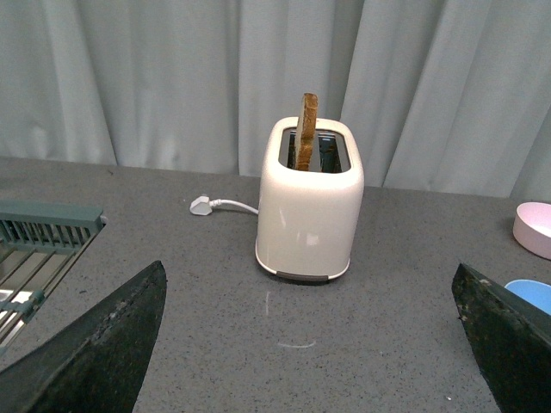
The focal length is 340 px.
- depth of the spot at pixel (136, 207): 615 mm
- depth of the spot at pixel (422, 379): 368 mm
- depth of the spot at pixel (203, 238): 548 mm
- depth of the spot at pixel (502, 353): 80 mm
- depth of the spot at pixel (347, 380): 363 mm
- depth of the spot at pixel (251, 378): 360 mm
